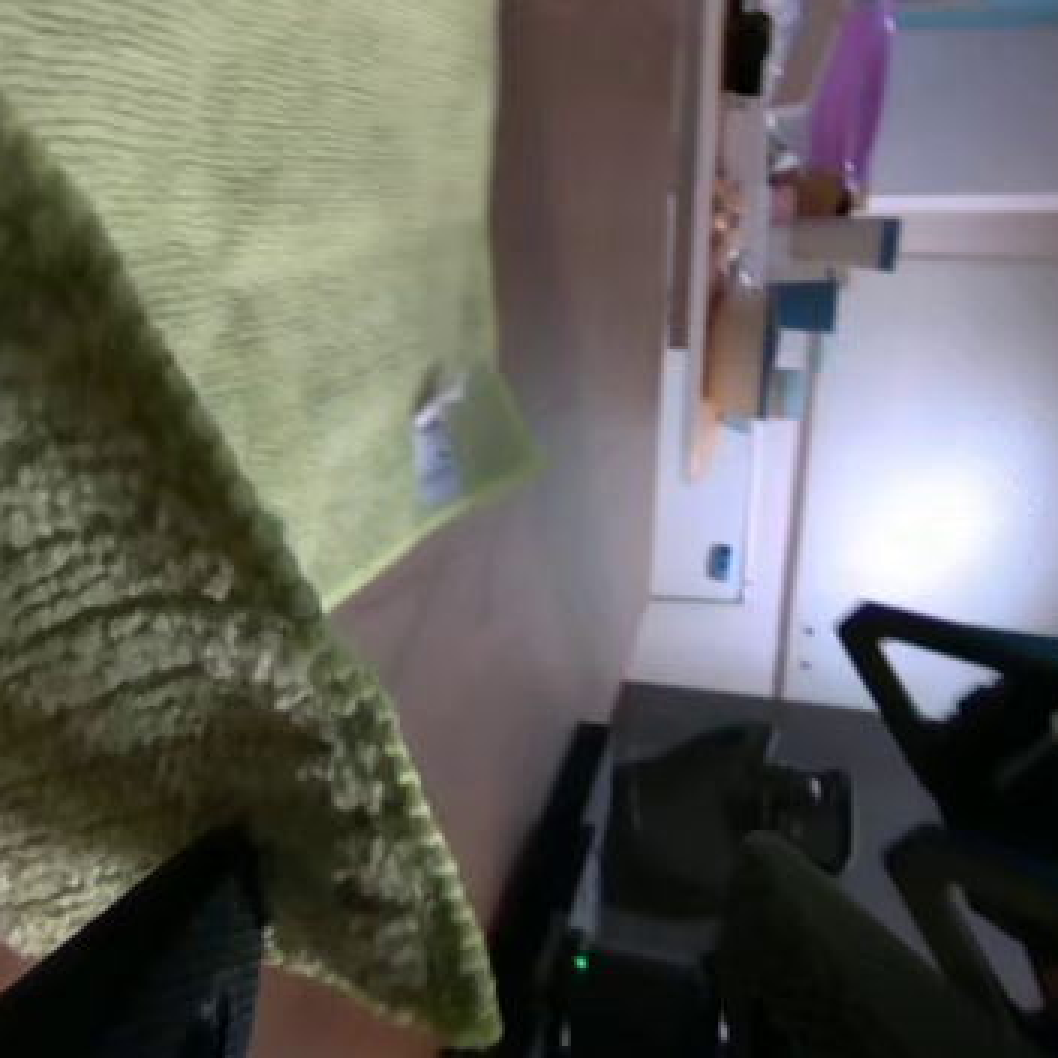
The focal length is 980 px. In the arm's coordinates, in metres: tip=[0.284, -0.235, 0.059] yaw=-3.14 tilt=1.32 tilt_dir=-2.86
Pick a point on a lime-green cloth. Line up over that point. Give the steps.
Lime-green cloth: pixel (4, 308)
Going straight down, the gripper lands at: (366, 859)
Error right in the image ≈ -0.016 m
Error up in the image ≈ 0.053 m
Image right, in the arm's axes = (cos(yaw), sin(yaw)) = (cos(-3.14), sin(-3.14)) = (-1.000, -0.002)
Image up, in the arm's axes = (-sin(yaw), cos(yaw)) = (0.002, -1.000)
Move = error right × image right + error up × image up = -0.016 × (-1.000, -0.002) + 0.053 × (0.002, -1.000) = (0.016, -0.053) m
Target = tip + move = (0.284, -0.235) + (0.016, -0.053) = (0.300, -0.288) m
Distance to move = √(0.016² + (-0.053)²) = 0.055 m
Lined up before the move (within 0.02 m)? 0.055 ≥ 0.02, so no
